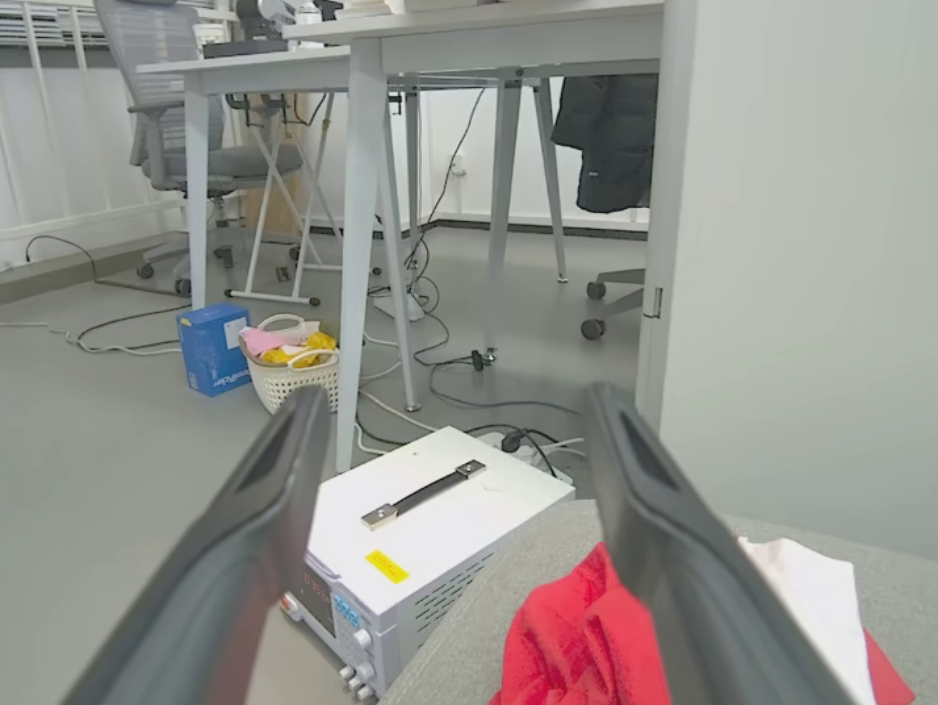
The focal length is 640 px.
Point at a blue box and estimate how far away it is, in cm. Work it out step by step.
Pixel: (208, 329)
Edges: (209, 305), (227, 391)
Size in the image = √((227 − 209)² + (391 − 305)²) = 88 px
Physical size ≈ 21.3 cm
Distance from the camera = focal length × physical size ÷ size in the image = 640 × 21.3 ÷ 88 = 154.9 cm
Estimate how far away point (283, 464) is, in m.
0.09
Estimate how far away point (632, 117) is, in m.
1.50
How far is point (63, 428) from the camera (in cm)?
145.4
